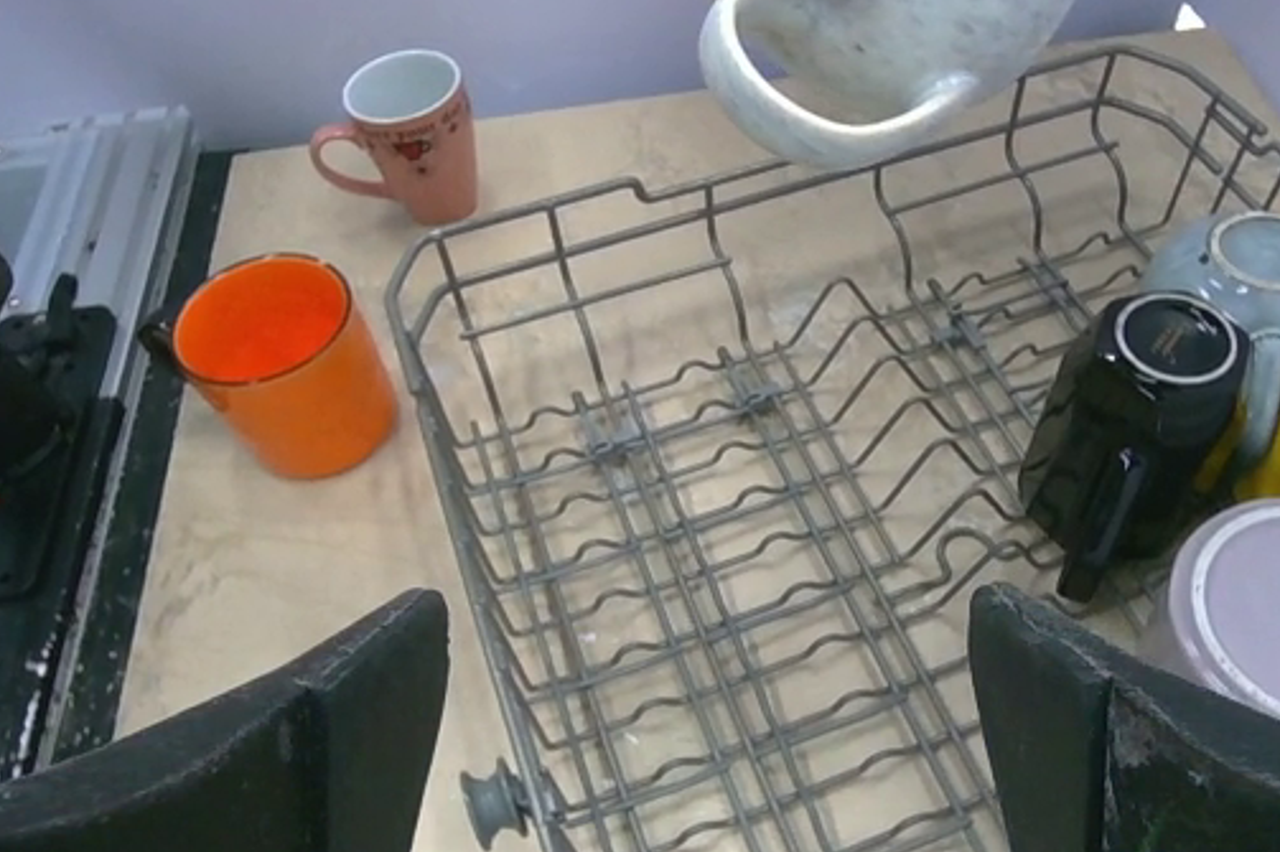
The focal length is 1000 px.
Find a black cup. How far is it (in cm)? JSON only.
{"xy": [1141, 408], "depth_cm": 39.3}
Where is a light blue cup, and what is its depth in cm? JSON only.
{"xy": [1260, 265], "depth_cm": 44.9}
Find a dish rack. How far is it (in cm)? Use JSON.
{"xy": [734, 405], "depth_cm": 53.7}
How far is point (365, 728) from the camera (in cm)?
11.4
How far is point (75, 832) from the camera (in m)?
0.063
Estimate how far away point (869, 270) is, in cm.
59.2
